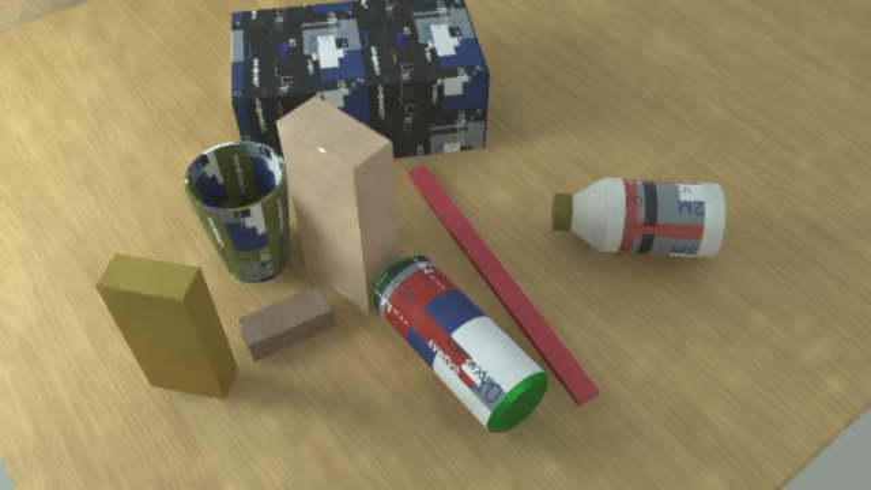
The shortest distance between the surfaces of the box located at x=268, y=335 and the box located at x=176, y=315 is 1 cm.
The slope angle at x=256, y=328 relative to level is 0 degrees.
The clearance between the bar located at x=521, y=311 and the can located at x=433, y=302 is 2 cm.
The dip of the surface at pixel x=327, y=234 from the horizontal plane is 90 degrees.
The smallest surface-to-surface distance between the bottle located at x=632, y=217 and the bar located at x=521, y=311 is 5 cm.
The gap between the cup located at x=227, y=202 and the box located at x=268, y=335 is 4 cm.
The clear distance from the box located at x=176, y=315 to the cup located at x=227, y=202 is 7 cm.
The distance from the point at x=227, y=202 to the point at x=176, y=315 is 16 cm.
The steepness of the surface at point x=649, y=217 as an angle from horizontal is 43 degrees.
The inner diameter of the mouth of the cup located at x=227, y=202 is 7 cm.
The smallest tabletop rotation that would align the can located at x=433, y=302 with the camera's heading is 39 degrees.
